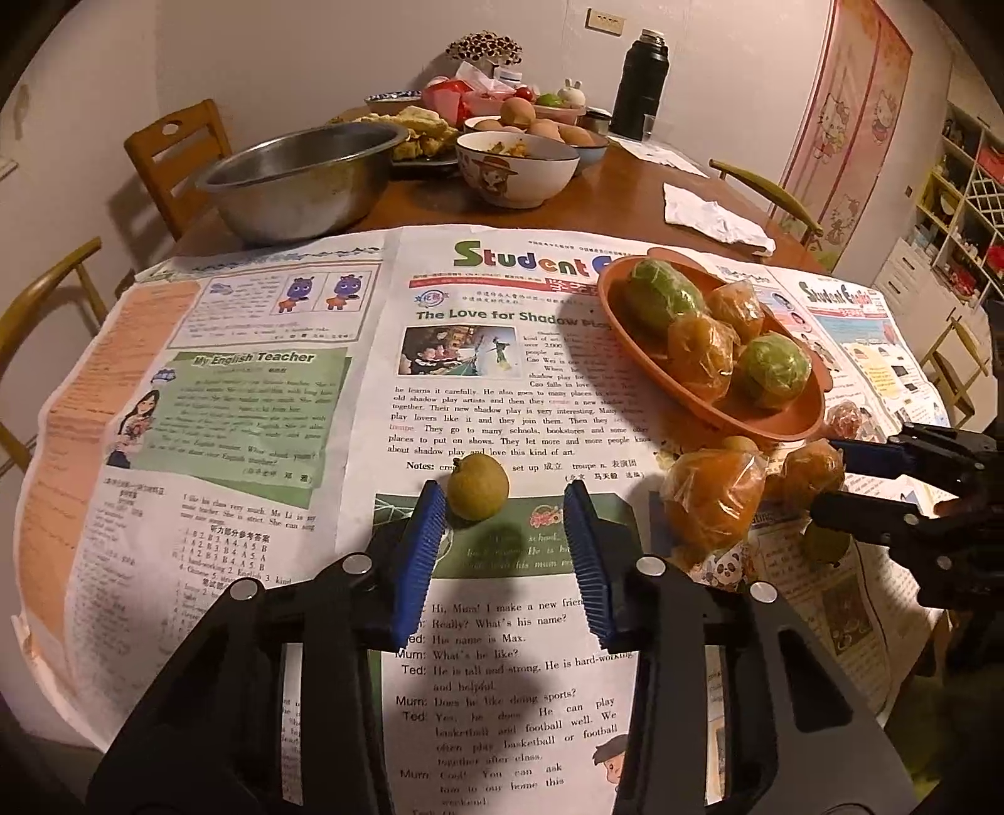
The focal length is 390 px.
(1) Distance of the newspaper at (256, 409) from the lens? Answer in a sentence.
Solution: I'd estimate 15.8 cm.
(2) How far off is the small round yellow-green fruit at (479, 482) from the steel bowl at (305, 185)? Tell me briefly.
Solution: ~22.5 cm
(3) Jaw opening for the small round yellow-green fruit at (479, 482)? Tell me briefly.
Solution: Just about 2.1 cm.
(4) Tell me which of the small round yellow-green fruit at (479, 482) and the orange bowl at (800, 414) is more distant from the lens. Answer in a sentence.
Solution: The orange bowl, it's more distant.
